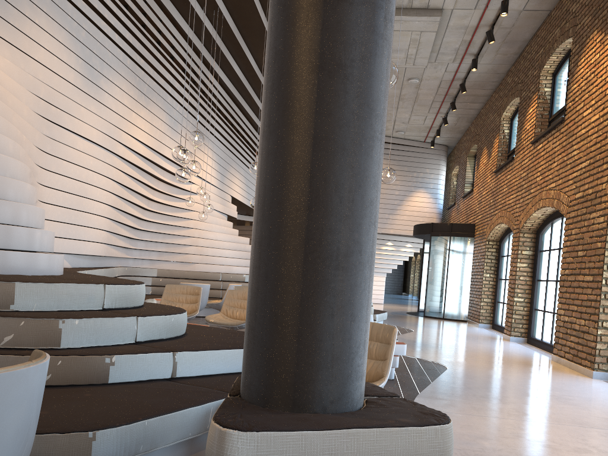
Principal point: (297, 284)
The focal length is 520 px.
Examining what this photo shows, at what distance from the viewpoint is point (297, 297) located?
1413mm

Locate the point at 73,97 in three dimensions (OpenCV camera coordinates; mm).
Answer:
(-2640, -2211, 6170)

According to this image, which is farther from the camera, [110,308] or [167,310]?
[167,310]

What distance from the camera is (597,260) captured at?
6839 millimetres

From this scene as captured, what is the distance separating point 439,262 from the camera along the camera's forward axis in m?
15.1

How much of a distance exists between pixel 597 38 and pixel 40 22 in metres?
7.25

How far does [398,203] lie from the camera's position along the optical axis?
19.3 m

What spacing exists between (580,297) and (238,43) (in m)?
7.95

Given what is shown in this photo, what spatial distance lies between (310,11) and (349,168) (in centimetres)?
43

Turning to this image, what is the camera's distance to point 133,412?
2.44 meters

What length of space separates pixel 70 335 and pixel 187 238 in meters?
8.10

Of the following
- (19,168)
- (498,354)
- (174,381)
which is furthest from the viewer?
(498,354)

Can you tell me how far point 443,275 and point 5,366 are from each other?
13.6m

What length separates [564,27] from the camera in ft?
28.8

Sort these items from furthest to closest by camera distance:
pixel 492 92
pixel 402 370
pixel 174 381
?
pixel 492 92 → pixel 402 370 → pixel 174 381

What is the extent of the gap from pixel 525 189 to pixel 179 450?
948 centimetres

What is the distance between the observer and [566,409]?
15.8 ft

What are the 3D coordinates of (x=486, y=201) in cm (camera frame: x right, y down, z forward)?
(488, -215, 1354)

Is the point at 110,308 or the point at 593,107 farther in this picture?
the point at 593,107

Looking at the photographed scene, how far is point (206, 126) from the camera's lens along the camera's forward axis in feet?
36.3

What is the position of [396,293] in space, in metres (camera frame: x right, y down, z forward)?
(6.80, 0.62, 35.98)

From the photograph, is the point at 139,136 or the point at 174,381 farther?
the point at 139,136

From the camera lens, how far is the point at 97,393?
2715 millimetres
